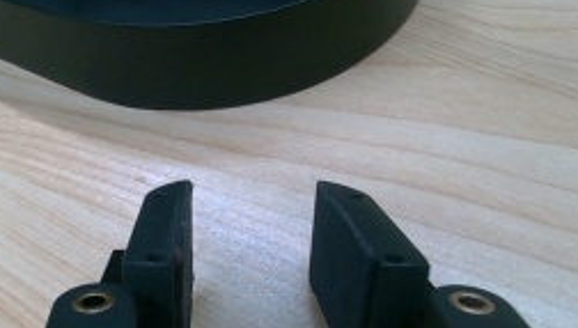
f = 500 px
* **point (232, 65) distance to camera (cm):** 12.9
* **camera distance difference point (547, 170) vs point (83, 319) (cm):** 7.2
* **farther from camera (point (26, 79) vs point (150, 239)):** point (26, 79)
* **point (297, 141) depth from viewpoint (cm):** 13.7
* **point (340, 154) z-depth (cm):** 13.4
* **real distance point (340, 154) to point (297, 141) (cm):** 1.2
